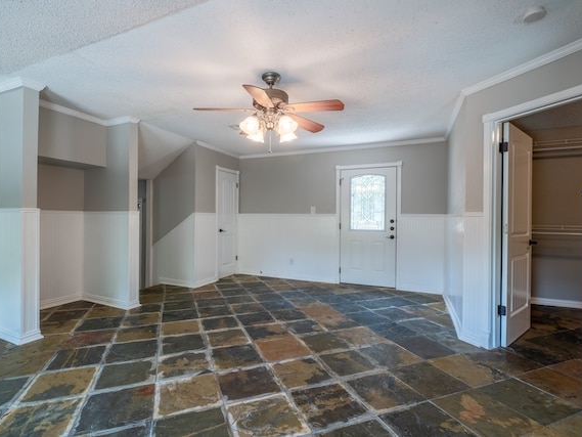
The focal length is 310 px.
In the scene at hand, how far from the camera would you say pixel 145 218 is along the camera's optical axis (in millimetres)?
4997

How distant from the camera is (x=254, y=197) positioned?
569cm

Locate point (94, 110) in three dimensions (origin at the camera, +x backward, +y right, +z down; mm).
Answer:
(-3286, -2160, -1191)

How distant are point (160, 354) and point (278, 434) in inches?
52.2

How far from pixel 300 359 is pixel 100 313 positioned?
8.08ft

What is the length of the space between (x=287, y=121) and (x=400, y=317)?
2.50 meters

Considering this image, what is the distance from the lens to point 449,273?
398cm

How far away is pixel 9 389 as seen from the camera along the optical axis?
195 centimetres

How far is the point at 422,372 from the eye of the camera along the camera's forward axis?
231 centimetres

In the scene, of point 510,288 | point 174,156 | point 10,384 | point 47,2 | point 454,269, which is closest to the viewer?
point 47,2

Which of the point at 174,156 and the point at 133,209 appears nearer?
the point at 133,209

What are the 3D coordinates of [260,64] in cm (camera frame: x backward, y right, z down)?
(-229, -23, -115)

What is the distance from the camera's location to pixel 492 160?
8.76 feet

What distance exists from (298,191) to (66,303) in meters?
3.71

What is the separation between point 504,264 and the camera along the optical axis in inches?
107

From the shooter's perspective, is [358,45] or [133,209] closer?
[358,45]

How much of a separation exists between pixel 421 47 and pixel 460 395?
2.33 metres

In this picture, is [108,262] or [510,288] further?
[108,262]

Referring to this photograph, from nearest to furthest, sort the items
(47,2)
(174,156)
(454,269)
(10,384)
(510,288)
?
(47,2), (10,384), (510,288), (454,269), (174,156)

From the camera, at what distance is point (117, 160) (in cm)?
366

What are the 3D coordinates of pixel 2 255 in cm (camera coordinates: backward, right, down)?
(-270, -263, 34)

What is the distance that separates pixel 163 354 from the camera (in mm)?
2487

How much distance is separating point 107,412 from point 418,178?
4523mm
